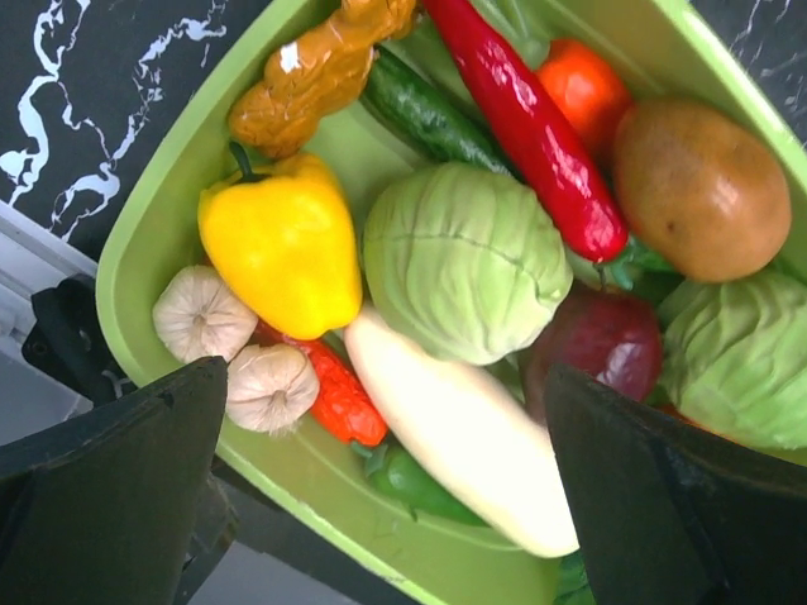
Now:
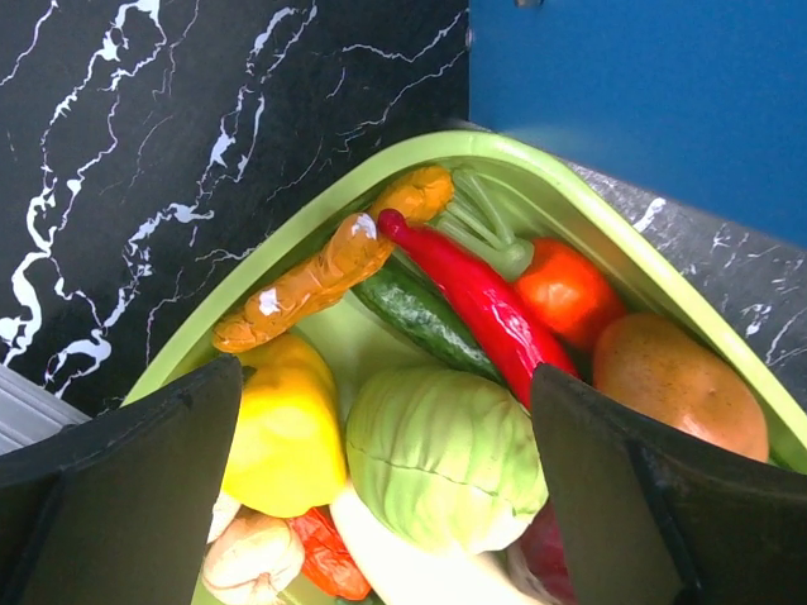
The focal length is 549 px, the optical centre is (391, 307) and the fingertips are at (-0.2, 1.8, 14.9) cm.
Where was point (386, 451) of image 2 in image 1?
[407, 226]
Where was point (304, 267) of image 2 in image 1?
[325, 22]
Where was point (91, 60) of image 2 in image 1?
out of view
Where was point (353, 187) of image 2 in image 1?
out of view
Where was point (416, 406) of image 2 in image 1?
[437, 182]
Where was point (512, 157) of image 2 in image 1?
out of view
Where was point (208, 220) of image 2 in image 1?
[220, 38]
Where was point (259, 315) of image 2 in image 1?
[280, 74]
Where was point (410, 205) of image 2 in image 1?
out of view
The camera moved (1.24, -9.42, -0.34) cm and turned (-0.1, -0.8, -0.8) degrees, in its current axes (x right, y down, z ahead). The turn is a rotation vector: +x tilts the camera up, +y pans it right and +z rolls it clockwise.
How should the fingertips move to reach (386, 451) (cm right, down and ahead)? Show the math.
Same point in image 1: (407, 226)
Lens distortion: small
Without the rotation = (407, 226) rotated by (0.1, 0.8, 0.8) degrees = (416, 225)
Shift in y = 225 - 451 = -226 px
Pixels from centre = 225 - 307 = -82 px
Depth = (focal length * move down - pixels from centre * move ahead) / shift = (549 * (-9.42) - (-82) * (-0.34)) / (-226) = (-5171.58 - 27.88) / (-226) = -5199.46 / (-226) = 23.0 cm
Right of the camera = (x - centre x) * depth / focal length = (386 - 391) * 23.0 / 549 = -0.2 cm
Down from the camera = (y - centre y) * depth / focal length = (451 - 307) * 23.0 / 549 = 6.0 cm
Offset = (right, down, depth) - fingertips = (-0.2, 6.0, 23.0) - (-0.2, 1.8, 14.9) = (0.0, 4.2, 8.1) cm
Would the fingertips close on that exact spot? no
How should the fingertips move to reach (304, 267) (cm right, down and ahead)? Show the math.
Same point in image 1: (325, 22)
Lens distortion: small
Without the rotation = (325, 22) rotated by (0.1, 0.8, 0.8) degrees = (337, 20)
Shift in y = 20 - 267 = -247 px
Pixels from centre = 20 - 307 = -287 px
Depth = (focal length * move down - pixels from centre * move ahead) / shift = (549 * (-9.42) - (-287) * (-0.34)) / (-247) = (-5171.58 - 97.58) / (-247) = -5269.16 / (-247) = 21.3 cm
Right of the camera = (x - centre x) * depth / focal length = (304 - 391) * 21.3 / 549 = -3.4 cm
Down from the camera = (y - centre y) * depth / focal length = (267 - 307) * 21.3 / 549 = -1.6 cm
Offset = (right, down, depth) - fingertips = (-3.4, -1.6, 21.3) - (-0.2, 1.8, 14.9) = (-3.2, -3.4, 6.4) cm
Would the fingertips close on that exact spot? no
